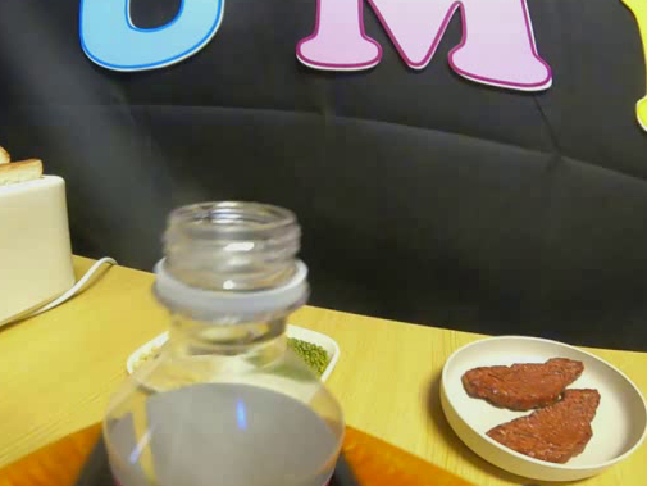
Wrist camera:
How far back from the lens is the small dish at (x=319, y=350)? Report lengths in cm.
Approximately 37.1 cm.

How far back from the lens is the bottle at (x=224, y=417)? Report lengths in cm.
Approximately 8.3 cm.

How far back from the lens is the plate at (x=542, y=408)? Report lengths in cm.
Approximately 29.0 cm.

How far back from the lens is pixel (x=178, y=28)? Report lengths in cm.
Approximately 51.8 cm.

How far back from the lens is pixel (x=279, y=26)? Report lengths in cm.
Approximately 49.6 cm.

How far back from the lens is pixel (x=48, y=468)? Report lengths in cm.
Approximately 8.9 cm.

